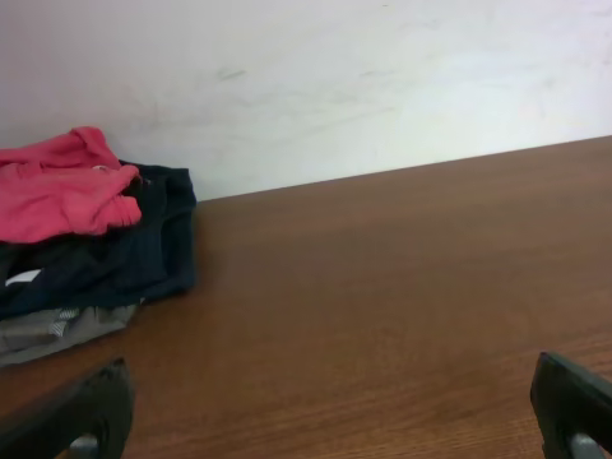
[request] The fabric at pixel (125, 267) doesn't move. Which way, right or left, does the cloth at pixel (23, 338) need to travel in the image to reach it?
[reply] Right.
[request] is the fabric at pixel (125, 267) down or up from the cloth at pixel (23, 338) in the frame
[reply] Up.
